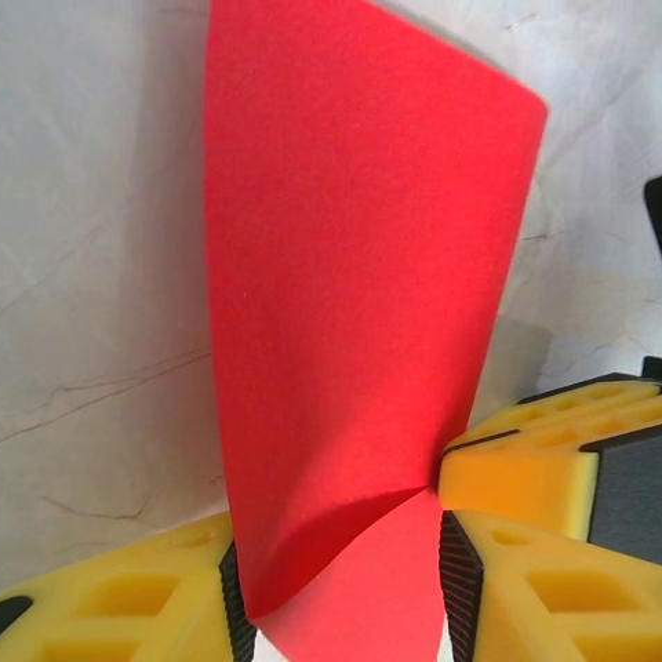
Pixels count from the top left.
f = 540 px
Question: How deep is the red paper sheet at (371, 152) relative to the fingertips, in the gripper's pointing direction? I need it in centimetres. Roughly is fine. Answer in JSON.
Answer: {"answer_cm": 4}

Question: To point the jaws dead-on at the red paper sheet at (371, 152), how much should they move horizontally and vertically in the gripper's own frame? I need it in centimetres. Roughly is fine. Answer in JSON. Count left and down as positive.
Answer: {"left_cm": 0, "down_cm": -6}

